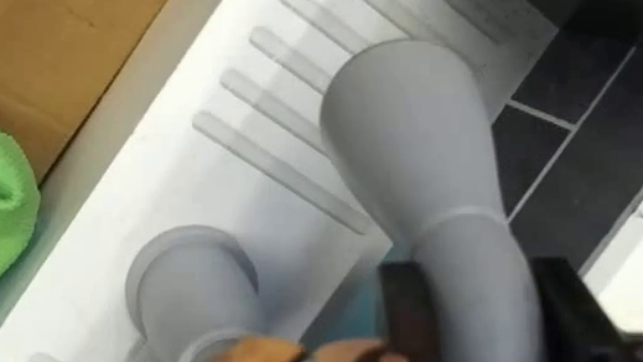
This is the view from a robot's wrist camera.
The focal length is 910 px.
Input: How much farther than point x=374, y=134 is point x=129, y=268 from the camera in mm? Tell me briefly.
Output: Roughly 148mm.
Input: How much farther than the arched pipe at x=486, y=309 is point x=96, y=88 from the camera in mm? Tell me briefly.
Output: Roughly 265mm.
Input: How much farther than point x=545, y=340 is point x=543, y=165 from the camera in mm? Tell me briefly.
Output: Roughly 171mm.
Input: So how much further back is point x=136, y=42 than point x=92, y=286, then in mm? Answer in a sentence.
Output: My estimate is 79mm.
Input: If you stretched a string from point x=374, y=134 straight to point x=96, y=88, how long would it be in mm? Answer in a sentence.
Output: They're about 253mm apart.
